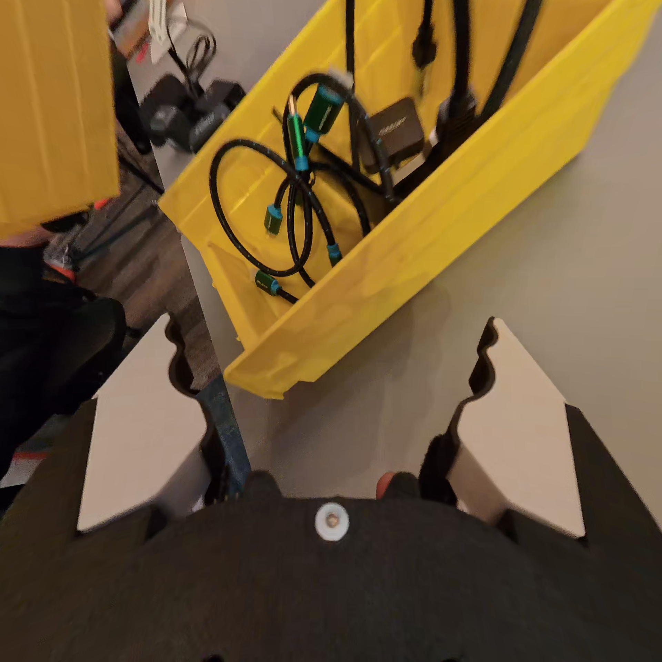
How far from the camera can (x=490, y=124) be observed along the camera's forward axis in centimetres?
12.1

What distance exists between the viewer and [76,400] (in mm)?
354

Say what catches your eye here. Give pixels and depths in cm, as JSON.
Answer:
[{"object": "white table", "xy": [583, 290], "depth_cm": 17.3}, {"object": "black switch", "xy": [394, 130], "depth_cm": 26.6}]

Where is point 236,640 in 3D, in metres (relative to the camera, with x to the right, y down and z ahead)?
(-0.013, 0.042, 0.038)

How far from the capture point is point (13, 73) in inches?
5.06

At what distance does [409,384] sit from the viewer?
0.205 m

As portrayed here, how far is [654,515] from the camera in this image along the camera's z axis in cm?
13.3

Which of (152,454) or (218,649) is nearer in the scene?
(218,649)

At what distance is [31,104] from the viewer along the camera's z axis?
13.8cm

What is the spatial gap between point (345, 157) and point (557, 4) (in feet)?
0.573

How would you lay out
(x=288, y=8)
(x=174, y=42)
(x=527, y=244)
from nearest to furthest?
(x=527, y=244)
(x=288, y=8)
(x=174, y=42)

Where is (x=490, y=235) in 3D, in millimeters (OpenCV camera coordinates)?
(121, -72, 210)

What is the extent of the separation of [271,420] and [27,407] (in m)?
0.266

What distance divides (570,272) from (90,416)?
25.0 centimetres

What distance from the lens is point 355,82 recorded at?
26.2 centimetres

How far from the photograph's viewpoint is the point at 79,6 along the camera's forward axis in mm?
151

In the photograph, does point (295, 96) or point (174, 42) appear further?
point (174, 42)

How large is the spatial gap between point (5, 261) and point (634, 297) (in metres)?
0.477
